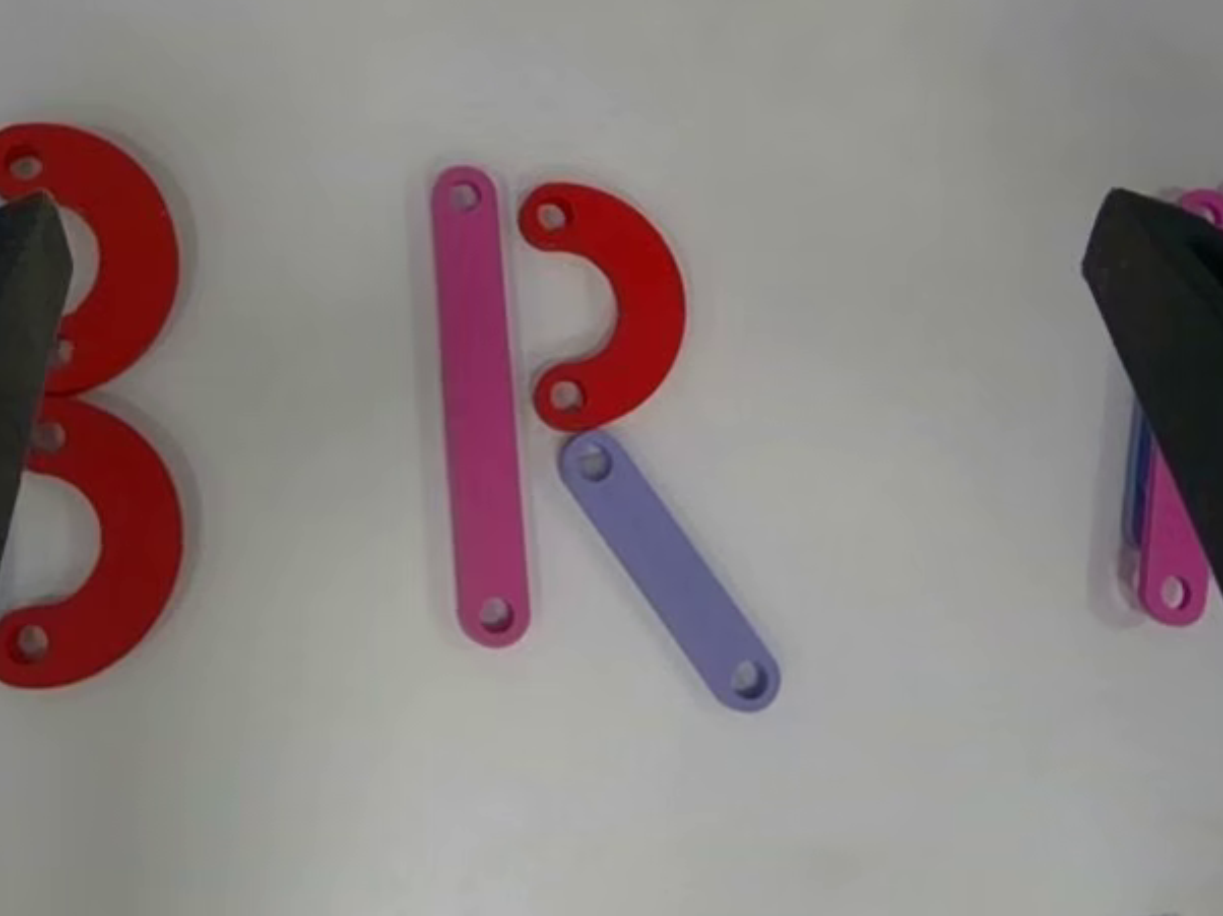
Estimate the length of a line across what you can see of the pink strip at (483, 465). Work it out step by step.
True span ~ 13.0 cm
Endpoints: (464, 166), (495, 647)
Span in pixels = sqrt((495 - 464)**2 + (647 - 166)**2) = 482 px
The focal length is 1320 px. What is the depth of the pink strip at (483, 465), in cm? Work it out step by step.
Depth = focal length * true span / span in pixels = 1320 * 13.0 / 482 = 35.6 cm
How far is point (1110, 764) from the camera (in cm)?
36.6
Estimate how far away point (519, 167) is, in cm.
37.2
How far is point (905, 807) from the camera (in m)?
0.354
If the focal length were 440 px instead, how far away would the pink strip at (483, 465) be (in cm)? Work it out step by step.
Depth = focal length * true span / span in pixels = 440 * 13.0 / 482 = 11.9 cm
